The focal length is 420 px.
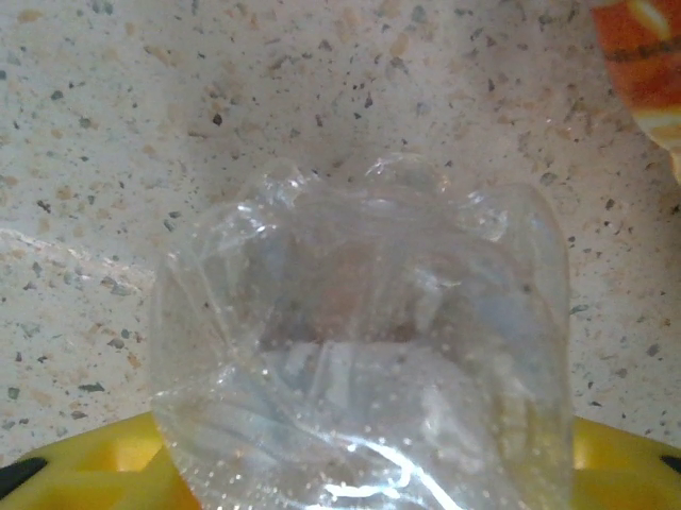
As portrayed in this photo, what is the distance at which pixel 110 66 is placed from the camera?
0.256ft

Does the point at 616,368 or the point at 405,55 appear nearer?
the point at 405,55

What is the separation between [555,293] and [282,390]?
7.4 cm

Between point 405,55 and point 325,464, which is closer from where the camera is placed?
point 325,464

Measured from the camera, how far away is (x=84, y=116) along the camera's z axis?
80 mm

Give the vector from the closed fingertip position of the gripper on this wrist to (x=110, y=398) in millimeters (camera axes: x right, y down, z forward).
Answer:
(-59, 0, 9)

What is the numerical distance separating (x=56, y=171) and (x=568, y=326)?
0.124 m

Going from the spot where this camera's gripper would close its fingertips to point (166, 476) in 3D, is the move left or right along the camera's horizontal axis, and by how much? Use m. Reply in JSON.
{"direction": "left", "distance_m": 0.026}

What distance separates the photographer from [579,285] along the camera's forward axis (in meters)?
0.104

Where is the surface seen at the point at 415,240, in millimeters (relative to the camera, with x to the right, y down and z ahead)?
(15, -4, 84)

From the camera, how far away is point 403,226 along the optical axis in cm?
8.7

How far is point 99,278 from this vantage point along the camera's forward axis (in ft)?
0.301

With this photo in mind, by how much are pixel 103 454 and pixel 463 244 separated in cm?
7.5

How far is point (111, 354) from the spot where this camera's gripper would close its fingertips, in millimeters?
58

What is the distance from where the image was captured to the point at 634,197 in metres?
0.097

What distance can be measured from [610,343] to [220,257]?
0.103m

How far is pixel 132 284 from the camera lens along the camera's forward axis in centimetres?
9.3

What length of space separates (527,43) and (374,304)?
6.2 centimetres

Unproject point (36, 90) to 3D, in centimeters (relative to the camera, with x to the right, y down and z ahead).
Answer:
(-5.8, -3.2, 7.8)

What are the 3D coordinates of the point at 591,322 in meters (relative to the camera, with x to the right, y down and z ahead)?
(0.065, 0.017, 0.108)

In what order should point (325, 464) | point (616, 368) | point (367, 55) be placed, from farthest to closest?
point (616, 368) → point (367, 55) → point (325, 464)

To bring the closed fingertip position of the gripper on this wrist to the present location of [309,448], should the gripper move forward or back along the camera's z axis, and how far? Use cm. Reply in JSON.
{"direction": "back", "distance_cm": 3.2}

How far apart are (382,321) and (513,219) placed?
0.148 ft

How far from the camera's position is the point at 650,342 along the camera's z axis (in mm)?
112

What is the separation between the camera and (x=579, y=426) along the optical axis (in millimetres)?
72

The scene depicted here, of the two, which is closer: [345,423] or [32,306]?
[345,423]

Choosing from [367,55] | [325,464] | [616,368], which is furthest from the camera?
[616,368]
